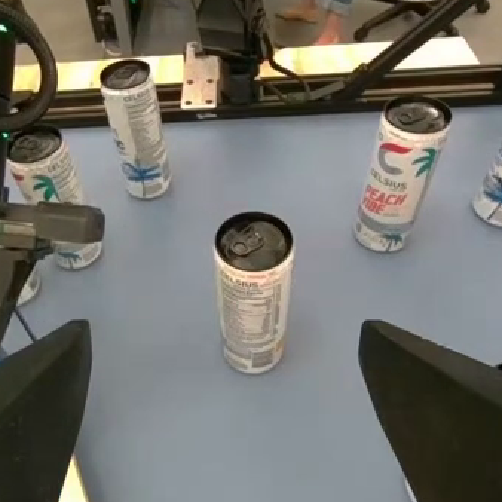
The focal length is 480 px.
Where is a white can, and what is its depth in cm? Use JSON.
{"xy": [253, 291], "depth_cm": 33.7}
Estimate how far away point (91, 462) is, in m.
0.394
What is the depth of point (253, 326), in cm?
37.1
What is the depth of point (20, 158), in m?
0.427
